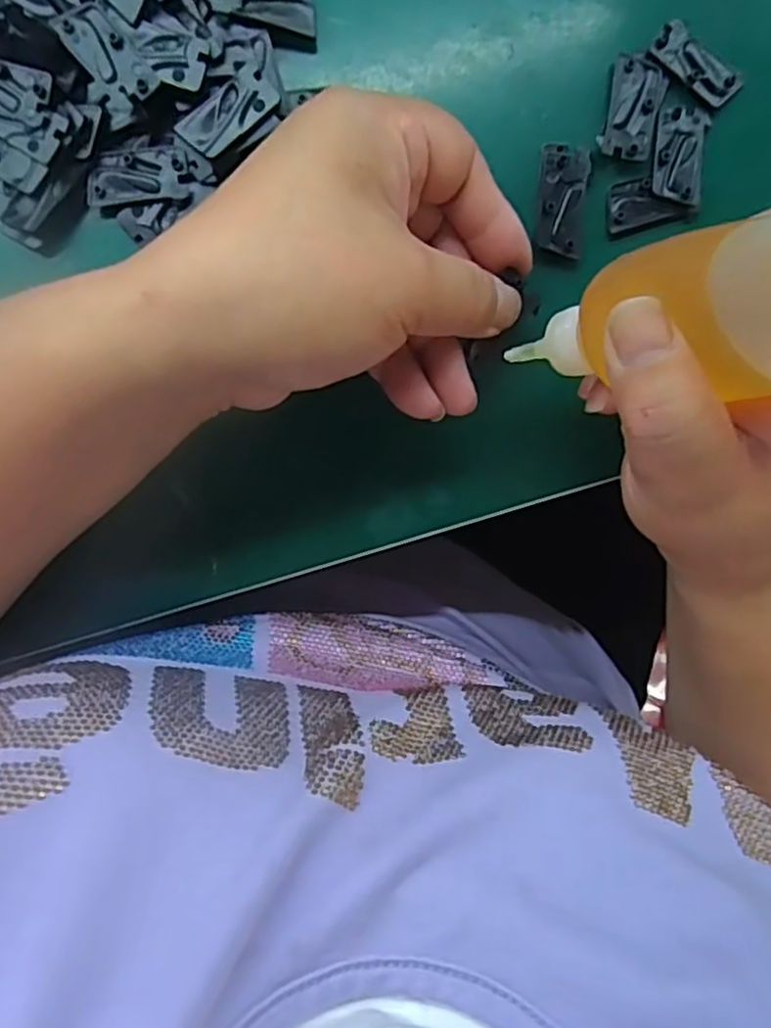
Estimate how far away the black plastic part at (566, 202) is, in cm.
24.9
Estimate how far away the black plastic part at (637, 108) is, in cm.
24.6
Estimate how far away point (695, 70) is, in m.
0.244
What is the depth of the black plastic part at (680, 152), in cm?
25.0
